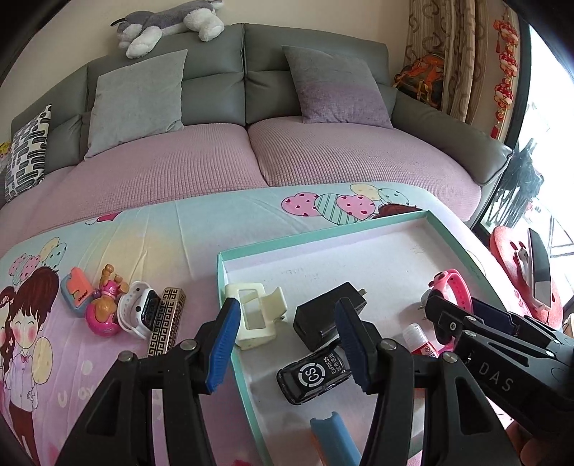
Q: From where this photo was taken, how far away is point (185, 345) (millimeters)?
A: Roughly 74 mm.
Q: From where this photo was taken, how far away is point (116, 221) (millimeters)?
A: Roughly 276 mm.
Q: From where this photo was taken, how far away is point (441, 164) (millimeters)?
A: Roughly 547 mm.
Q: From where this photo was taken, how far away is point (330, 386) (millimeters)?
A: Roughly 139 mm.
